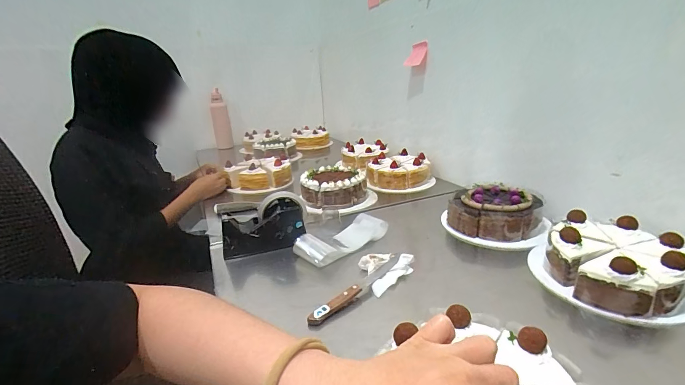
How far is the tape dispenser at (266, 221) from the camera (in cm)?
64.4
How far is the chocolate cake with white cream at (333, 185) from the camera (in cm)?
87.8
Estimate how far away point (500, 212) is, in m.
0.643
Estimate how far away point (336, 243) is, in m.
0.627
